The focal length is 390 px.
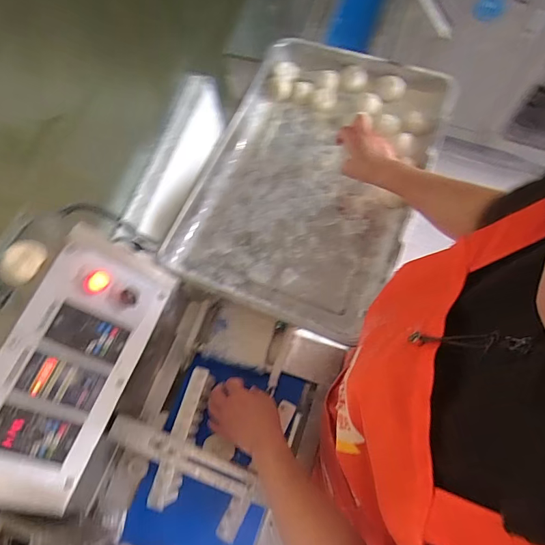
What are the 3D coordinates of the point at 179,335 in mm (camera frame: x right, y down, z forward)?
(-168, 114, 707)

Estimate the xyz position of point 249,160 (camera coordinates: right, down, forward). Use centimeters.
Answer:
(-4.5, -21.9, 77.0)

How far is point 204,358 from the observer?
672mm

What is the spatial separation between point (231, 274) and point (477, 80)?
103.1 centimetres

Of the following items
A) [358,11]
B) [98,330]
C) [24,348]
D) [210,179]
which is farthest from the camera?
[358,11]

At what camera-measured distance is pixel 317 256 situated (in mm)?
700

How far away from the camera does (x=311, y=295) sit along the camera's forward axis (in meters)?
0.67

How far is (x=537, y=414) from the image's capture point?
0.20m

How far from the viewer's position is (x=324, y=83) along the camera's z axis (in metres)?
0.78

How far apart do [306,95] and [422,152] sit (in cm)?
25.4

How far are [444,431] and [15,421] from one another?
50.0cm

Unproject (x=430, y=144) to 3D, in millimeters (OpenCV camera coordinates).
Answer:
(294, -238, 730)

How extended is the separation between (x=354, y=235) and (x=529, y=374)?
1.678ft

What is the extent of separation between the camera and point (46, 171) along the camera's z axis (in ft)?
4.31

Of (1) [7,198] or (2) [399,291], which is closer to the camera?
(2) [399,291]

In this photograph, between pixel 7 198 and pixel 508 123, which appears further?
pixel 508 123

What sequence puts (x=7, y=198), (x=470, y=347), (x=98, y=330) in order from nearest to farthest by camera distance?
(x=470, y=347)
(x=98, y=330)
(x=7, y=198)

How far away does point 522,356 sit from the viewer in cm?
22.2

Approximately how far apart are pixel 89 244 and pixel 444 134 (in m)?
0.65

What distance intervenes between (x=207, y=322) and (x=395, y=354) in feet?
1.41

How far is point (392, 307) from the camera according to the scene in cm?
36.7

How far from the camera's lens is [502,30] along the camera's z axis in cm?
106.7

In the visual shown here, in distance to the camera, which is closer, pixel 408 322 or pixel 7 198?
pixel 408 322
